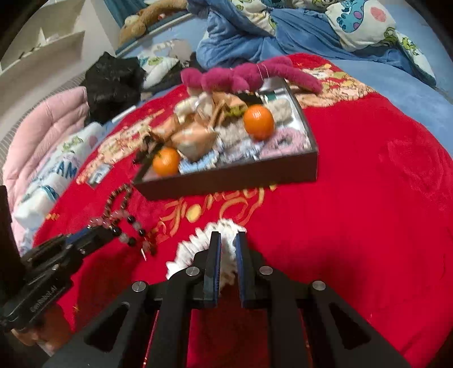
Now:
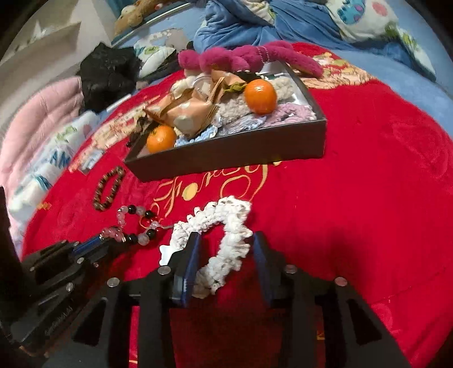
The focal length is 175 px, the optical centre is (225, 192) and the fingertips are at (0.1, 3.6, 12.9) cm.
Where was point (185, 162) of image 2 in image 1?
[189, 186]
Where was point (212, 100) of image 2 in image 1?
[214, 125]
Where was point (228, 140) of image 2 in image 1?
[228, 170]
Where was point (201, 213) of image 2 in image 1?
[204, 234]
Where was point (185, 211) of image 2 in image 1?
[188, 231]
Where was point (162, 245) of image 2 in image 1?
[168, 261]
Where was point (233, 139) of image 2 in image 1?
[232, 170]
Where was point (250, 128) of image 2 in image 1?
[248, 156]
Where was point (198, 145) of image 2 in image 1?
[201, 173]
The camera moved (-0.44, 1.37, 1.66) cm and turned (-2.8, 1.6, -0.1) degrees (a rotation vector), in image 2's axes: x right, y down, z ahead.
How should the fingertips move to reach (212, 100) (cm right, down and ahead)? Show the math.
In image 1: (214, 125)
Lens distortion: too large to triangulate
Depth by eye ≈ 20.2 cm
Right of the camera ≈ -1.6 cm
Down from the camera ≈ -11.7 cm
Offset = (right, down, depth) - fingertips = (-1.6, -11.7, 20.2) - (0.1, 3.6, 12.9) = (-1.7, -15.3, 7.3) cm
If I closed now, would that point be between the fingertips? no
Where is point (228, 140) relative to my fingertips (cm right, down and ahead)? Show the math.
In image 1: (228, 170)
Lens distortion: too large to triangulate
Depth by eye ≈ 13.7 cm
Right of the camera = (x - centre x) × depth / focal length = (228 - 225) × 13.7 / 175 = 0.2 cm
Down from the camera = (y - centre y) × depth / focal length = (140 - 192) × 13.7 / 175 = -4.1 cm
Offset = (right, down, depth) - fingertips = (0.2, -4.1, 13.7) - (0.1, 3.6, 12.9) = (0.1, -7.7, 0.8) cm
If I closed now, would that point be between the fingertips? no
